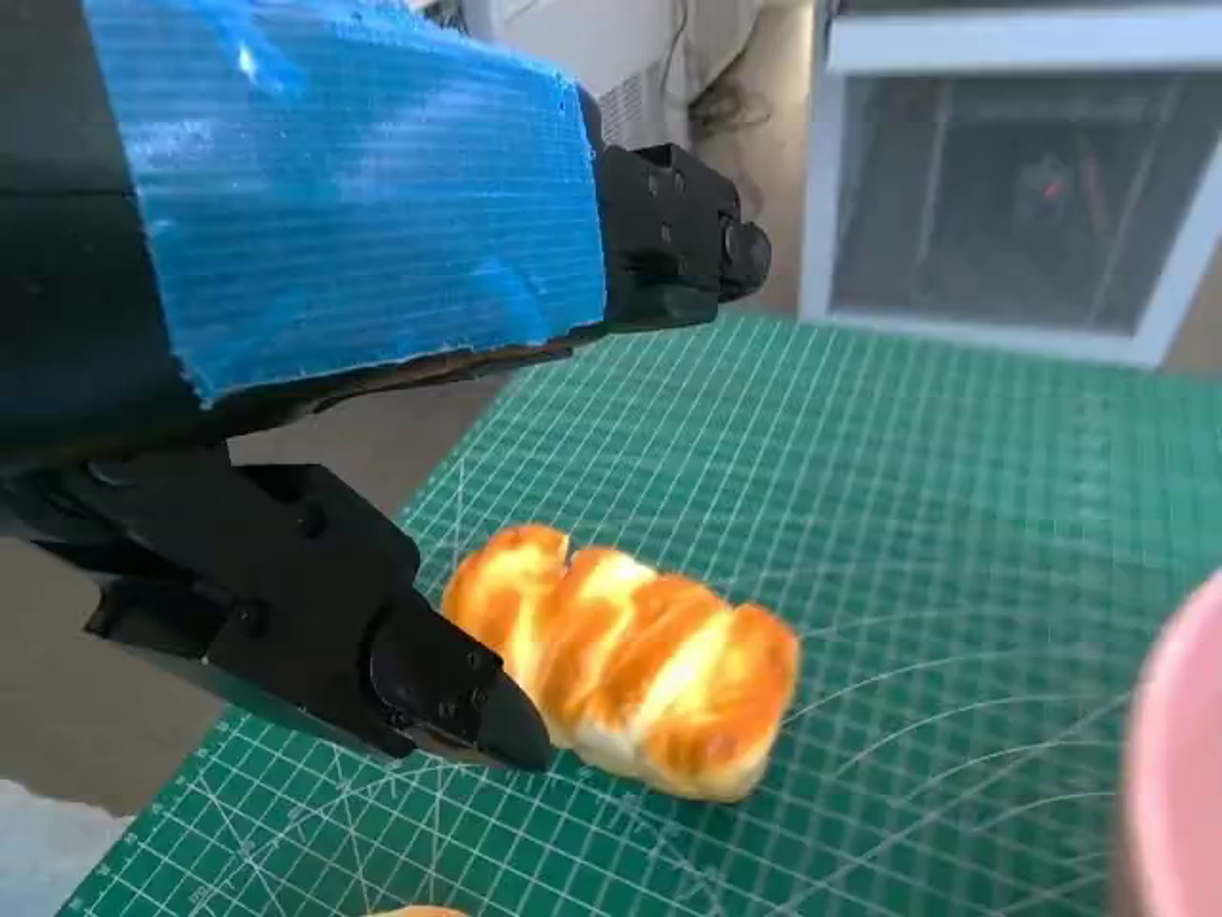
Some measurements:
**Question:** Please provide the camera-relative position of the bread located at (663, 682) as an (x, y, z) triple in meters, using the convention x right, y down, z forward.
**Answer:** (0.014, 0.058, 0.197)

